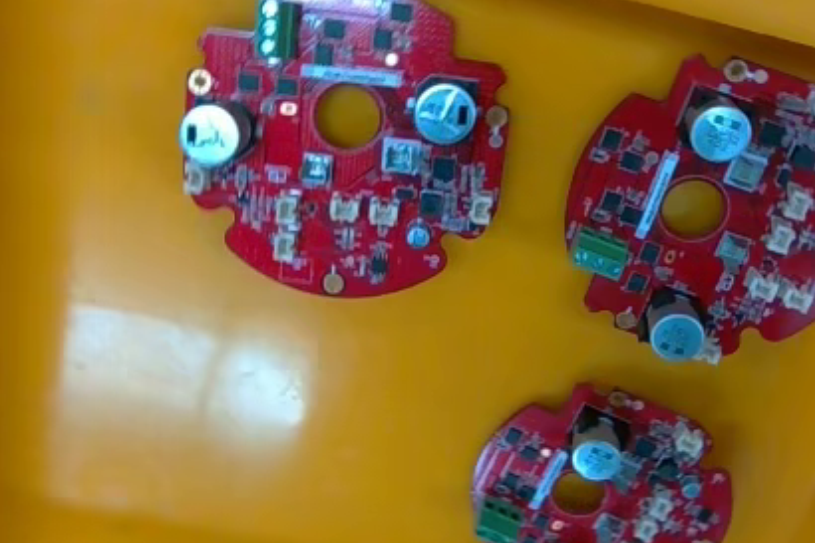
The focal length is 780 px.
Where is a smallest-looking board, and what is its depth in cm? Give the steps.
Location: (601, 500)
Edge pixels: (479, 541), (710, 445)
Apparent size = sqrt((710 - 479)^2 + (541 - 445)^2) = 250 px
True size: about 8.7 cm
Distance = focal length * true size / apparent size = 780 * 8.7 / 250 = 27.1 cm
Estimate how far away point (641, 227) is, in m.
0.238
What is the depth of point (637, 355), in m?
0.263
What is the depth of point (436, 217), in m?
0.229
